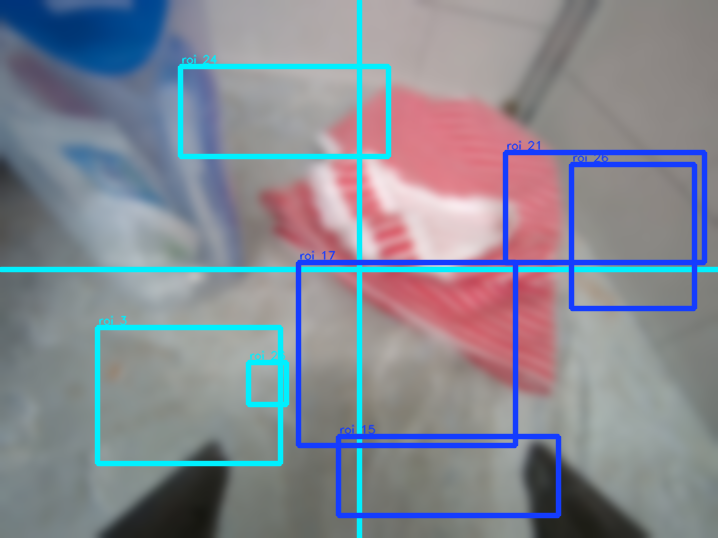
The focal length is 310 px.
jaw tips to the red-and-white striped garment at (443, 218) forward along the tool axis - 17.0 centimeters.
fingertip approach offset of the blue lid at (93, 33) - 4.1 centimeters.
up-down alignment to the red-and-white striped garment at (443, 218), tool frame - 2.3 centimeters up.
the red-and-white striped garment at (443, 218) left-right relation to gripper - Right.
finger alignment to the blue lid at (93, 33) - 7.3 centimeters to the left, then 10.7 centimeters up.
